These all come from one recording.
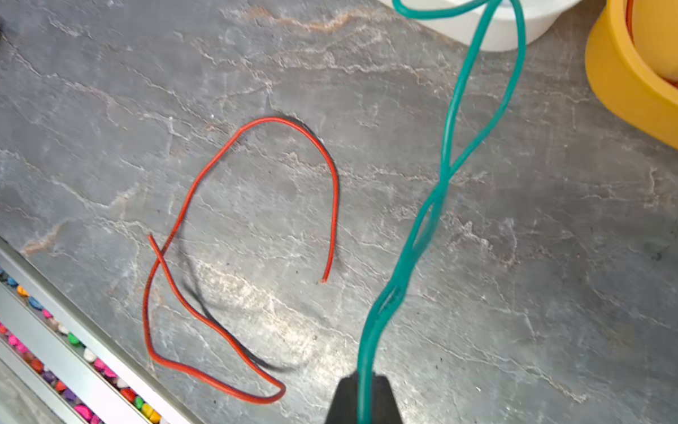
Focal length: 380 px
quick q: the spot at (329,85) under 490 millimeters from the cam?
yes

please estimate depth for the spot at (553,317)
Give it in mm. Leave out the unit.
225

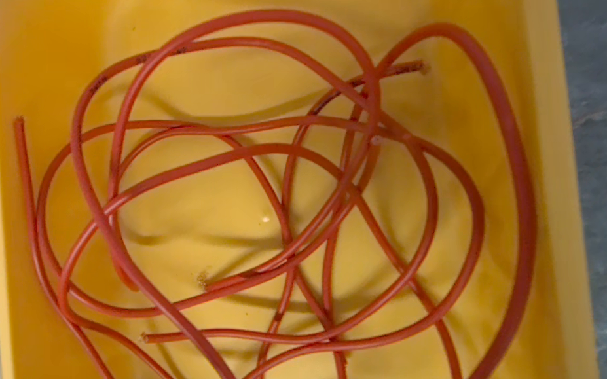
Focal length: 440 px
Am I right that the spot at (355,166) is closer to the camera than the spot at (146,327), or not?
yes

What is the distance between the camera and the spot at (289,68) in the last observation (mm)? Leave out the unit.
179

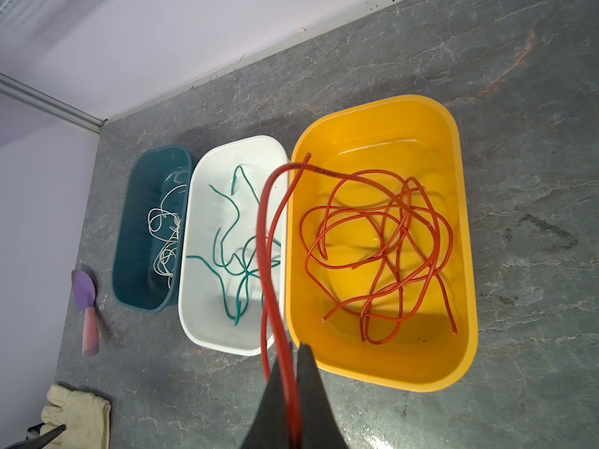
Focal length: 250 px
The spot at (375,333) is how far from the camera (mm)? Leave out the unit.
279

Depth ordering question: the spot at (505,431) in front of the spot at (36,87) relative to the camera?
yes

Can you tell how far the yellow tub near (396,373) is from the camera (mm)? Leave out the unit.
221

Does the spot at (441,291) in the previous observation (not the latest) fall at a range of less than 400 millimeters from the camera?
yes

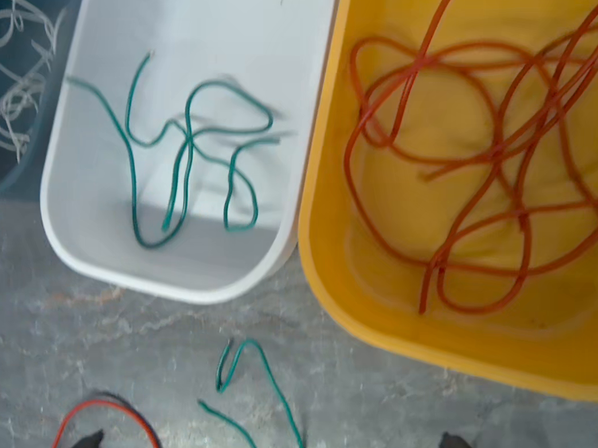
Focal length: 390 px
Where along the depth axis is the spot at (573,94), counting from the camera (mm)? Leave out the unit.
217

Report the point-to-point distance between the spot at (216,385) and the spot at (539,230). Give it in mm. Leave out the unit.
211

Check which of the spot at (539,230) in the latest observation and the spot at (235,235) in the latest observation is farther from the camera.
spot at (235,235) in the latest observation

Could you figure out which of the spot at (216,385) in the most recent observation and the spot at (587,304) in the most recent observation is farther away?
spot at (216,385) in the most recent observation

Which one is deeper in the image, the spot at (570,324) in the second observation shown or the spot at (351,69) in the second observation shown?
spot at (351,69) in the second observation shown

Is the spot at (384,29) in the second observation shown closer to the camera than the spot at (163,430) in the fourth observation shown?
yes

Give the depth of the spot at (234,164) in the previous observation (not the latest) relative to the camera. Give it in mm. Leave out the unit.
375

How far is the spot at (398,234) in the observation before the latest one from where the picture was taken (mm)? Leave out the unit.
284

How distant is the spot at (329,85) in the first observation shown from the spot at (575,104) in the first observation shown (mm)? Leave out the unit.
160

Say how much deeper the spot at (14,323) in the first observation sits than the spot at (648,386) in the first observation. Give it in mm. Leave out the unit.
100

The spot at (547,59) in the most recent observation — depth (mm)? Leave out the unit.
225

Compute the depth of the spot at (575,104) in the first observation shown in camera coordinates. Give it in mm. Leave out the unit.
227

